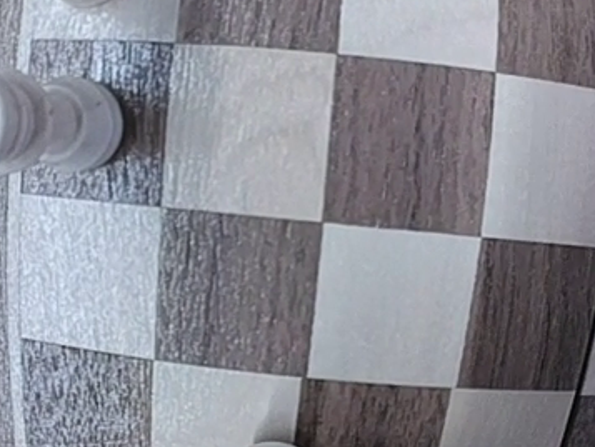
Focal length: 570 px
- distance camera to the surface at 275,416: 11.0 cm
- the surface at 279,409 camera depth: 10.9 cm
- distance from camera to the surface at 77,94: 8.8 cm
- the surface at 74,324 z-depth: 10.8 cm
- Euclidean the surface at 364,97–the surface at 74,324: 7.2 cm
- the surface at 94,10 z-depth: 9.9 cm
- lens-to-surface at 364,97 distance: 10.0 cm
